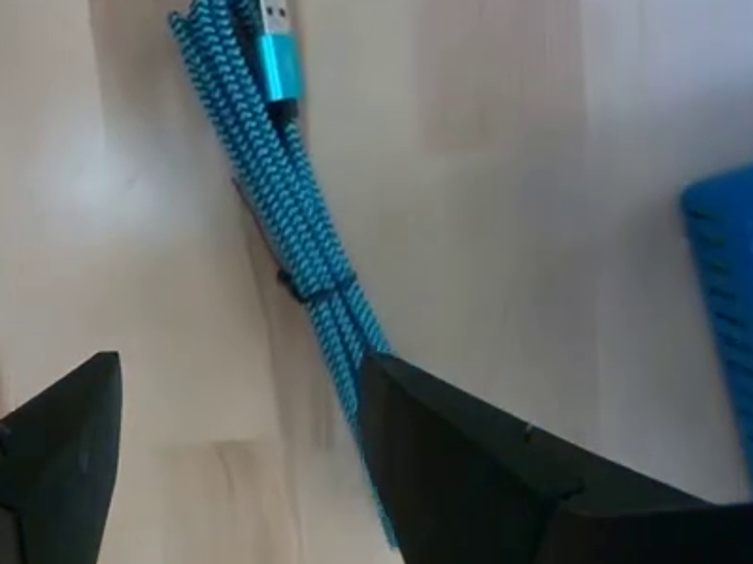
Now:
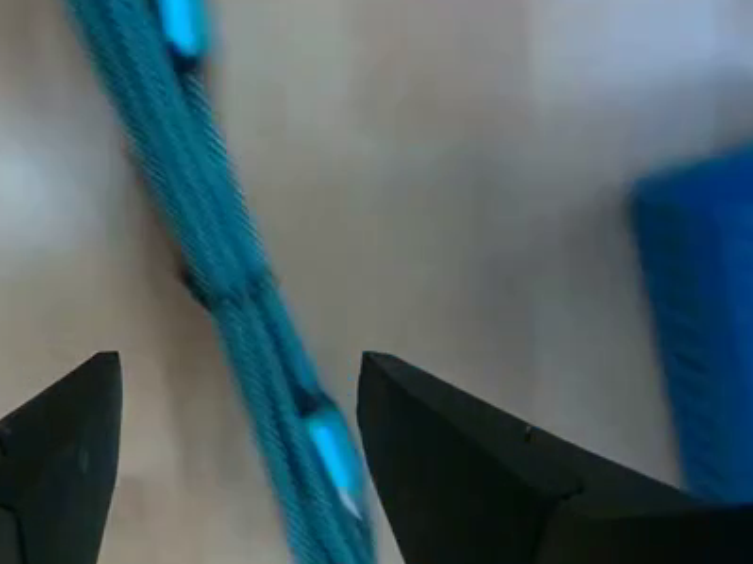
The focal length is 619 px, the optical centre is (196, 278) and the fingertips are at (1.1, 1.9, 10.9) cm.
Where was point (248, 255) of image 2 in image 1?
[333, 259]
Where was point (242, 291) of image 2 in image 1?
[329, 288]
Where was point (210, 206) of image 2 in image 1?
[301, 220]
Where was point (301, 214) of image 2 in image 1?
[385, 223]
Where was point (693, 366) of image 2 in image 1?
[746, 353]
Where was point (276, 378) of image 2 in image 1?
[358, 360]
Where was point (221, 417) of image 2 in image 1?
[313, 394]
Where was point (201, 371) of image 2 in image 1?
[297, 355]
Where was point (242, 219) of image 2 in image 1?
[327, 230]
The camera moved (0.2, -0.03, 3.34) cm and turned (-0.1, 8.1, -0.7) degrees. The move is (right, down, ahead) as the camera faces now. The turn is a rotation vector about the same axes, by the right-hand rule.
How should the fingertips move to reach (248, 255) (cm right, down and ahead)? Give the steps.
In image 1: (333, 259)
Lens distortion: small
Without the rotation = (333, 259) rotated by (0.1, -8.1, 0.7) degrees = (244, 259)
Disparity in x = 244 - 248 = -4 px, too small to triangulate
Estimated depth ~ 13.5 cm
Right of the camera = (x - centre x) * depth / focal length = (248 - 196) * 13.5 / 619 = 1.1 cm
Down from the camera = (y - centre y) * depth / focal length = (255 - 278) * 13.5 / 619 = -0.5 cm
From the fingertips = (right, down, depth) - fingertips = (1.1, -0.5, 13.5) - (1.1, 1.9, 10.9) = (0.0, -2.4, 2.6) cm
Would the fingertips close on that exact spot? no
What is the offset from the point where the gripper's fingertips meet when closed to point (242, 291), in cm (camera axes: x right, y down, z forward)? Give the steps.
In image 1: (329, 288)
Lens distortion: small
Without the rotation = (329, 288) rotated by (0.1, -8.1, 0.7) degrees = (239, 288)
Disparity in x = 239 - 242 = -3 px, too small to triangulate
Estimated depth ~ 13.5 cm
Right of the camera = (x - centre x) * depth / focal length = (242 - 196) * 13.5 / 619 = 1.0 cm
Down from the camera = (y - centre y) * depth / focal length = (291 - 278) * 13.5 / 619 = 0.3 cm
From the fingertips = (right, down, depth) - fingertips = (1.0, 0.3, 13.5) - (1.1, 1.9, 10.9) = (-0.1, -1.6, 2.6) cm
Would the fingertips close on that exact spot? no
